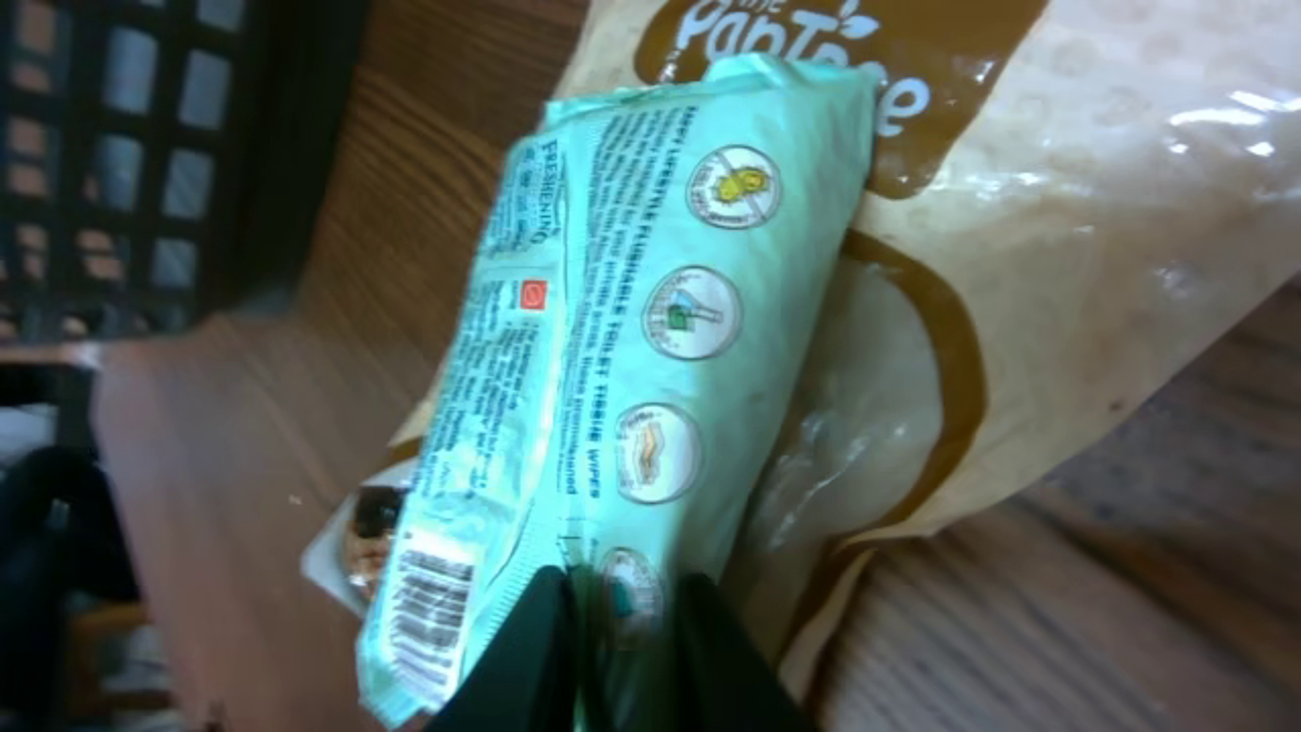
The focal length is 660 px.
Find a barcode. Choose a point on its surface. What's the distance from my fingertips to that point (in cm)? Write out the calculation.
Where the fingertips would meet: pixel (643, 605), depth ≈ 9.5 cm
Barcode: pixel (427, 629), depth ≈ 11.0 cm
Ahead = object depth − fingertip depth = 11.0 − 9.5 = 1.5 cm
Right of the fingertips ≈ -3.6 cm
Down from the fingertips ≈ 1.0 cm
Distance = √(ahead² + right² + down²) = √(1.5² + (-3.6)² + 1.0²) = 4.0 cm
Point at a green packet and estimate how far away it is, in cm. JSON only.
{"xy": [679, 194], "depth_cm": 9.8}
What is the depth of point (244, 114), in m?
0.25
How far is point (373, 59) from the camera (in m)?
0.27
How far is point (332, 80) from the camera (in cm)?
27.1
